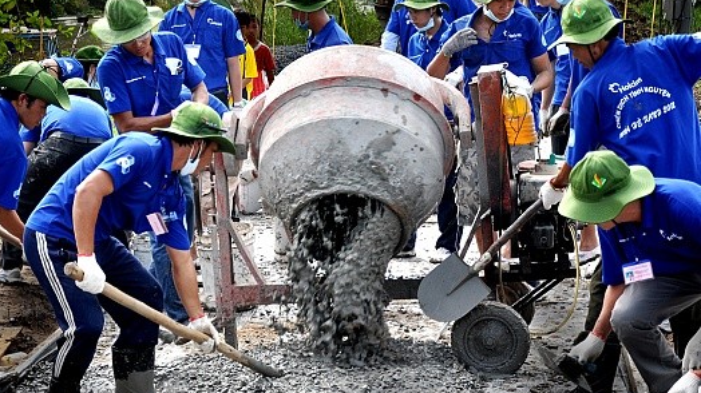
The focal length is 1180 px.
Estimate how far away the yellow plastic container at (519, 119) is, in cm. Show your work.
Endpoints: (514, 93), (523, 145)
Physical size ≈ 27.9 cm
Size in pixels = √((523 - 514)² + (145 - 93)²) = 53 px
Distance from the camera = focal length × physical size / size in pixels = 1180 × 27.9 / 53 = 621.2 cm
